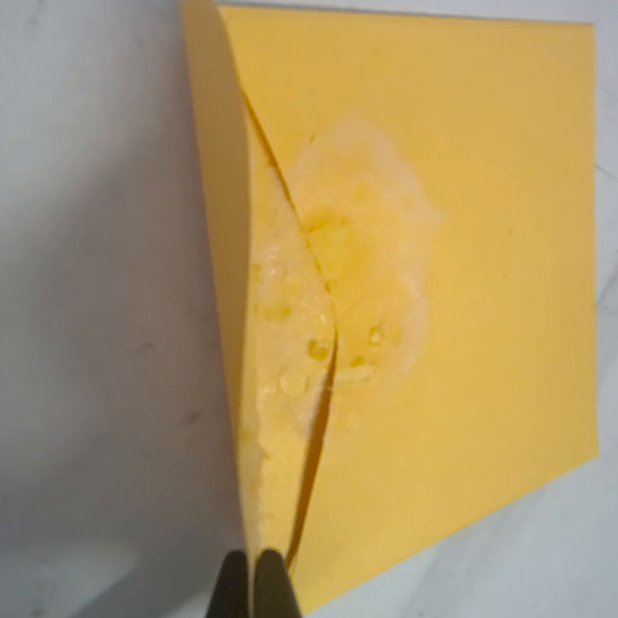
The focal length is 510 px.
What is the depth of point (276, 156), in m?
0.09
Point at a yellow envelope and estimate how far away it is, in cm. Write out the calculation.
Pixel: (397, 140)
Edges: (388, 15), (391, 565)
Size in the image = √((391 − 388)² + (565 − 15)²) = 550 px
True size ≈ 11.4 cm
Distance from the camera = focal length × true size / size in the image = 510 × 11.4 / 550 = 10.6 cm
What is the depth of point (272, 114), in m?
0.09
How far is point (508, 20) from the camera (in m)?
0.12
